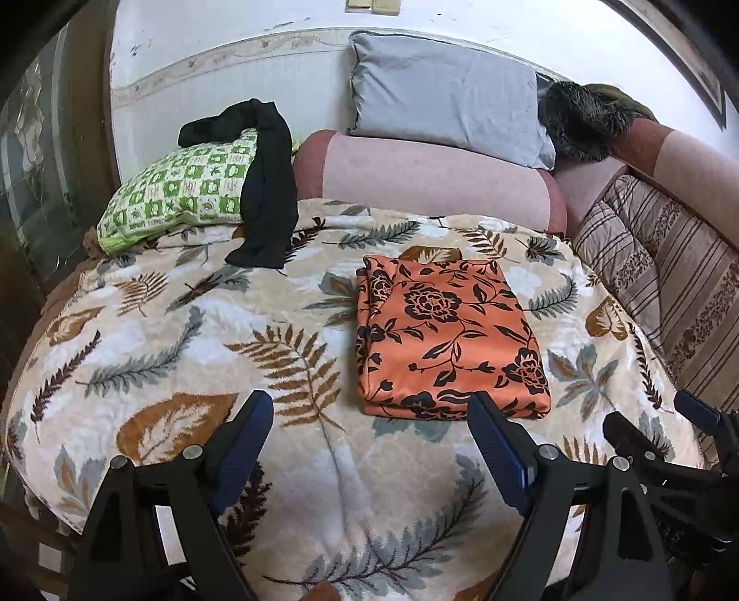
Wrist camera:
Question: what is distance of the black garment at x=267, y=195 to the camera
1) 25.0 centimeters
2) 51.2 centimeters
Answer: 2)

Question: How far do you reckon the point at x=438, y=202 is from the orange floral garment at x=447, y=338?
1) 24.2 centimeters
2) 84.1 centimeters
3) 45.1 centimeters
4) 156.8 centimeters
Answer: 3)

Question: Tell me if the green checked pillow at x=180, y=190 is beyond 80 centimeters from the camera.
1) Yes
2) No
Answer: 2)

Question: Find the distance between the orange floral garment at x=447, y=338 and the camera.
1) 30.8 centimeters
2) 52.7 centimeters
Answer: 1)

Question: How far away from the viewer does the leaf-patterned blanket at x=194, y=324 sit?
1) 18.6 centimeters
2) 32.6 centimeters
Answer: 2)

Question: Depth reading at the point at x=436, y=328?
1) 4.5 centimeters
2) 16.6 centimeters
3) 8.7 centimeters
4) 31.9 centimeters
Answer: 4)

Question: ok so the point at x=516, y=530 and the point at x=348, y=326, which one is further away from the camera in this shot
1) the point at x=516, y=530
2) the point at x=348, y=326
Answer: 2)

